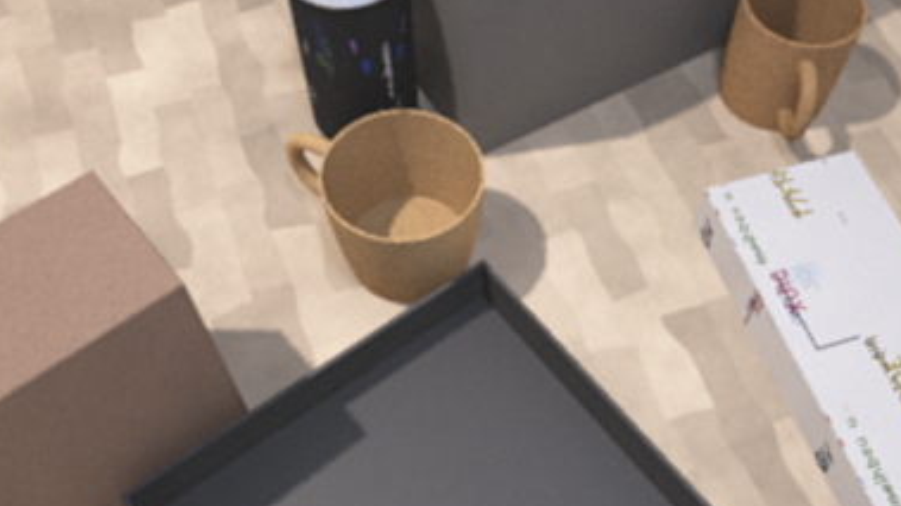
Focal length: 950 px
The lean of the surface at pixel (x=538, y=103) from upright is 0°.
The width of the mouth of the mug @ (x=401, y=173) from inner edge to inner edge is 8.1 cm.
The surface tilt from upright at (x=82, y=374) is 0°.
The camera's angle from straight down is 33°.
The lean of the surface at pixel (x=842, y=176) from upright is 90°.
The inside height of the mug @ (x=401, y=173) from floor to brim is 6.6 cm.
